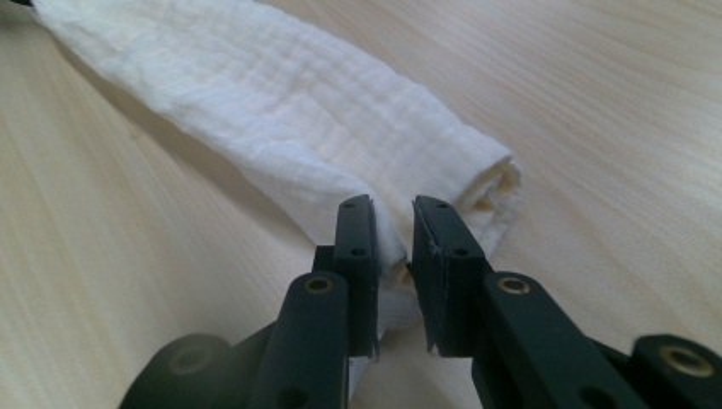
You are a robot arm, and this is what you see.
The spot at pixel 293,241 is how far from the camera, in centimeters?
Maybe 12.7 cm.
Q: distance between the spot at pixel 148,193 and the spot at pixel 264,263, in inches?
2.3 in or so.
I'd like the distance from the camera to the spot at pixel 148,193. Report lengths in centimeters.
Somewhere near 14.5 cm.
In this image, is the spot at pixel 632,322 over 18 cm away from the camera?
no
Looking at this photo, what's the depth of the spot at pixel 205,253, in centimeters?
Somewhere near 13.1 cm.
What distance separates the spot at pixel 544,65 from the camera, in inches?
Somewhere near 6.7 in.
